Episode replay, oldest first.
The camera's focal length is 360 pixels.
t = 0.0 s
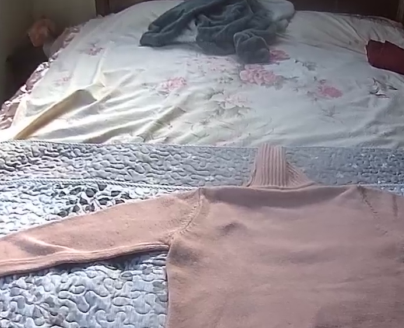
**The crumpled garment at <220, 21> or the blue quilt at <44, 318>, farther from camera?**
the crumpled garment

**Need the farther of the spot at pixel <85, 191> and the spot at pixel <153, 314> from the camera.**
the spot at pixel <85, 191>

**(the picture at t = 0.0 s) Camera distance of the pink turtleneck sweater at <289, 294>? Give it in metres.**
0.526 m

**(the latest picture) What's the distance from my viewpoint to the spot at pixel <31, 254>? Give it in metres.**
0.596 m

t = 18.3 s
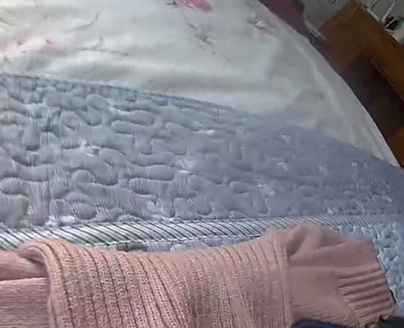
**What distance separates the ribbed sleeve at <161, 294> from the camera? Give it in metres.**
0.175 m

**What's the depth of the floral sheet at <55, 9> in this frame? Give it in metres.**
0.373 m

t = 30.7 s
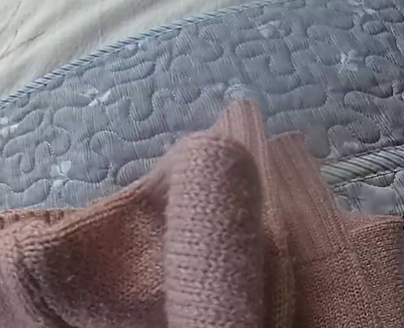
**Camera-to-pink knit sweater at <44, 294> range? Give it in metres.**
0.093 m

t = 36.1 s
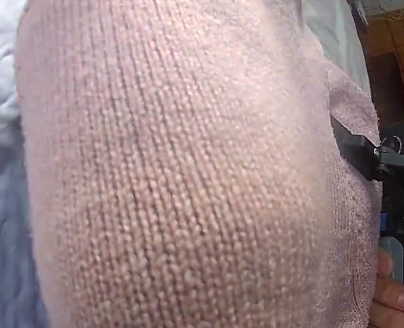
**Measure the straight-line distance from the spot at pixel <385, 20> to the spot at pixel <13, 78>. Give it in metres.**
2.393 m

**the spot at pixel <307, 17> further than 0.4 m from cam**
yep

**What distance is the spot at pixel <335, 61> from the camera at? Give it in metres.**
0.717 m

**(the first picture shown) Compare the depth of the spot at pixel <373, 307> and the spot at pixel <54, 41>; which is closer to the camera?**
the spot at pixel <373, 307>

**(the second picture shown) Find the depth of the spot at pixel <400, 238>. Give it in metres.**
0.452 m

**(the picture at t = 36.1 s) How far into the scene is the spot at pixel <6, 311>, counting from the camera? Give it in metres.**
0.138 m

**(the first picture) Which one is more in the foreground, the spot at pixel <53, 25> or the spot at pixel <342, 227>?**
the spot at pixel <342, 227>

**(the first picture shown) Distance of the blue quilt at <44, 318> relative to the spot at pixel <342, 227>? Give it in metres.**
0.558 m

